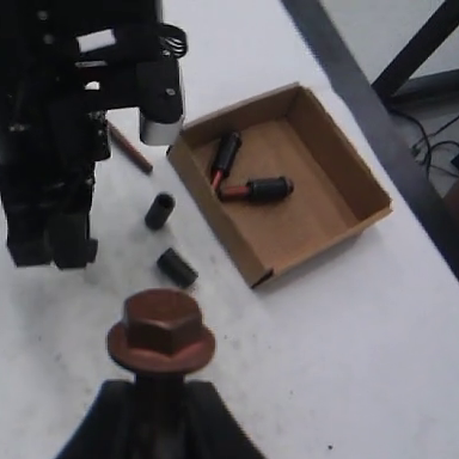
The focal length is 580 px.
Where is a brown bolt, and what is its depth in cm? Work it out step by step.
Pixel: (161, 340)
Endpoints: (109, 332), (210, 332)
Span in the image = 210 - 109 = 101 px
Actual span ~ 1.9 cm
Depth = focal length * actual span / span in the image = 580 * 1.9 / 101 = 10.9 cm
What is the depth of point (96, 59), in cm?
30.8
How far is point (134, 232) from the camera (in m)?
0.50
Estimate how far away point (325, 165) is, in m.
0.59
